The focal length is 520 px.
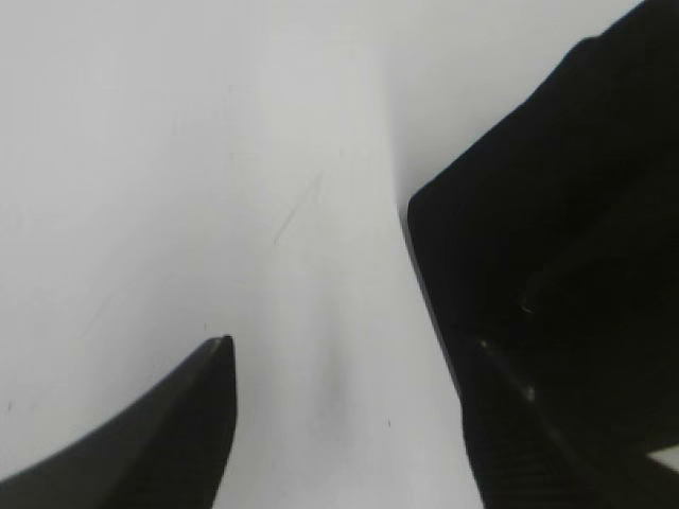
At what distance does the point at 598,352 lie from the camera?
0.589 ft

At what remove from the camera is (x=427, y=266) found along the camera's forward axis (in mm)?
274

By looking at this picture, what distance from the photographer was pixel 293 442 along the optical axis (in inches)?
9.77

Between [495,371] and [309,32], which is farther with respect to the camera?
[309,32]

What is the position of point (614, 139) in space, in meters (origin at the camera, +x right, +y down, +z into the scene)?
(0.084, -0.030, 0.160)

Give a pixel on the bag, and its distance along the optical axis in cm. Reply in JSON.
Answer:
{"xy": [552, 211], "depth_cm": 18.8}

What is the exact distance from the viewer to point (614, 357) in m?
0.17

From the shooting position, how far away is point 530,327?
0.685 feet

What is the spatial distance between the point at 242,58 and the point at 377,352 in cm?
19.2

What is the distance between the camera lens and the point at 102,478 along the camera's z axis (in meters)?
0.07

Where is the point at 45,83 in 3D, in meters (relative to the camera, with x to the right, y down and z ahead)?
(-0.165, -0.086, 0.296)

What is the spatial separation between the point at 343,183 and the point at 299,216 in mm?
32

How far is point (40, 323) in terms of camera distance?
9.91 inches

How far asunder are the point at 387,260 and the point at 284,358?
0.08 metres

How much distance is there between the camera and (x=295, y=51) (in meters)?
0.33

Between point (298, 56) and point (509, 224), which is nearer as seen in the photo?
point (509, 224)

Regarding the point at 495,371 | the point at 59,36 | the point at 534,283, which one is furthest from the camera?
the point at 59,36

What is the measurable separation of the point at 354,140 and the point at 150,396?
0.24m
